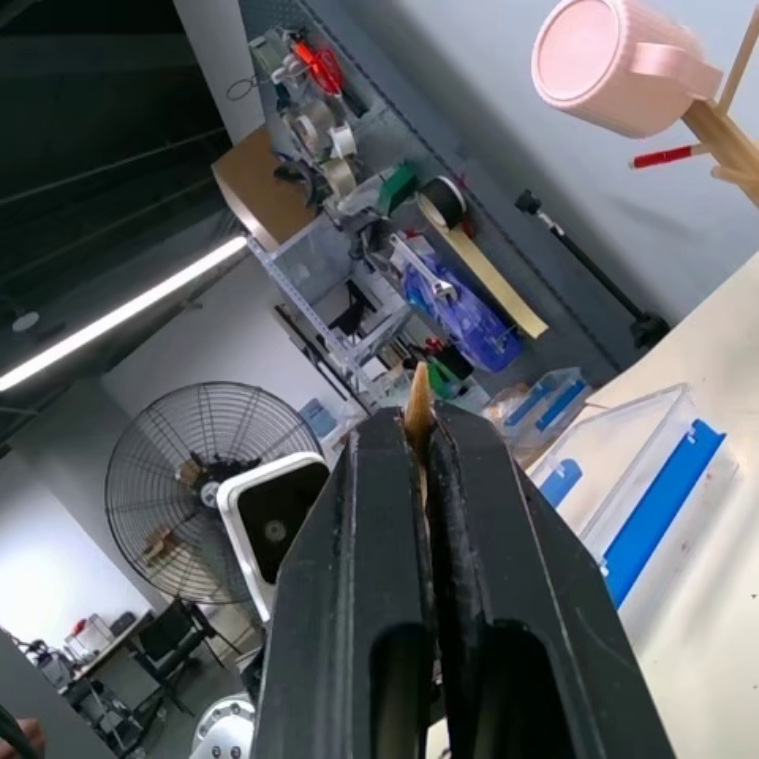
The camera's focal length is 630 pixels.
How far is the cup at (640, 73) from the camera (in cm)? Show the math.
Actual span ≈ 12.7 cm
Edge pixels: (539, 31), (703, 99)
Span in pixels = √((703 - 539)² + (99 - 31)²) = 178 px
Depth = focal length · actual span / span in pixels = 630 · 12.7 / 178 = 44.9 cm
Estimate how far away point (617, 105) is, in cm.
44.9
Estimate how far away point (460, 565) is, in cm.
6.5
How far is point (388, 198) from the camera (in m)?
1.371
